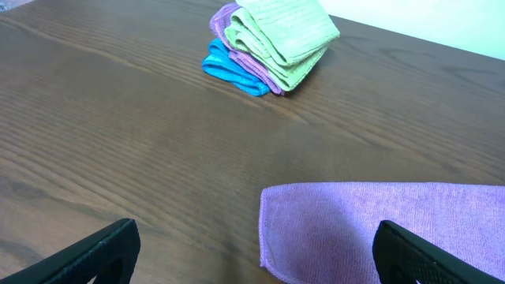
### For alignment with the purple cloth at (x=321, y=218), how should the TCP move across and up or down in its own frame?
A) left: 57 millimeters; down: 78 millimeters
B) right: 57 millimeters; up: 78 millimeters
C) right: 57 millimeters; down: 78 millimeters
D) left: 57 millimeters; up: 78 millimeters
C) right: 57 millimeters; down: 78 millimeters

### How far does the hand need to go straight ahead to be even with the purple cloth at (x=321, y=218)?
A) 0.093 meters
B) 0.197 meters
A) 0.093 meters

